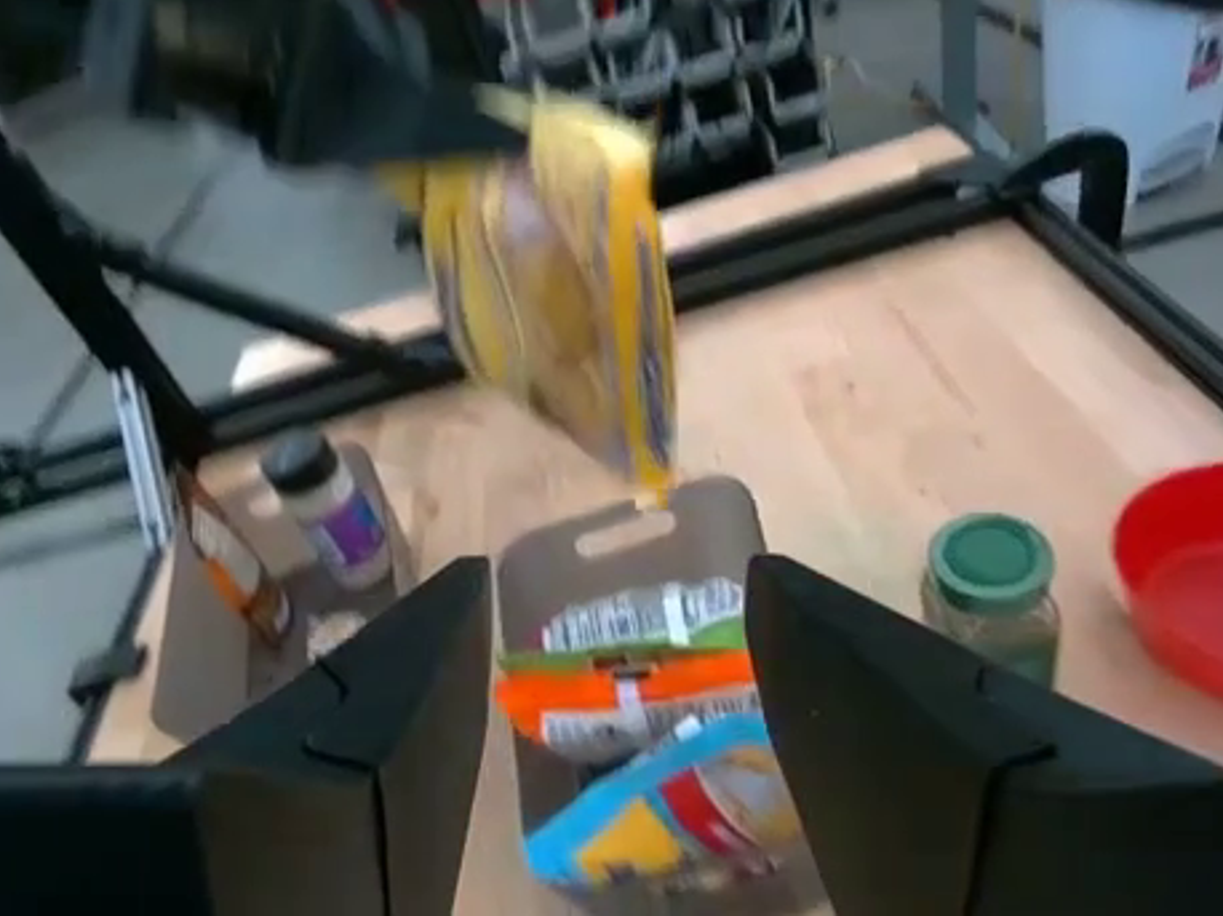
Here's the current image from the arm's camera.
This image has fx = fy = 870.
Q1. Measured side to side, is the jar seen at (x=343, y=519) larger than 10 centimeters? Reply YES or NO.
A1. NO

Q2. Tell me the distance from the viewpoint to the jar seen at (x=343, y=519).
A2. 55.8 centimeters

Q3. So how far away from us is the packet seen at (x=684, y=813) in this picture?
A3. 31.0 centimeters

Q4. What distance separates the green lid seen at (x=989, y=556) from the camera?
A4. 34.0 centimeters

